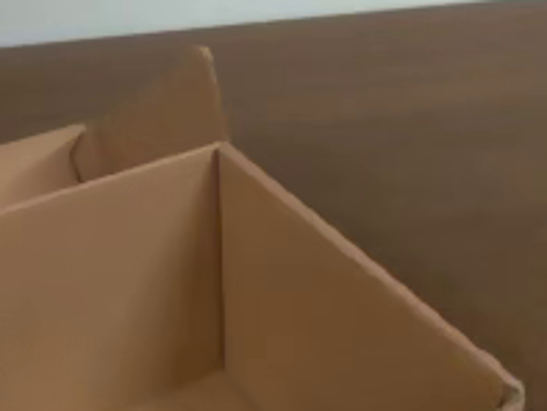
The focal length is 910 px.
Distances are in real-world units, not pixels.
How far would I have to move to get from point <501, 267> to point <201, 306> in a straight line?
14.7 cm

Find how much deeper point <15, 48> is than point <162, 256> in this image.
28.7 cm

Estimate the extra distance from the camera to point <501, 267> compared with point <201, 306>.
7.6 cm

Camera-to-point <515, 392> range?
21.2 cm

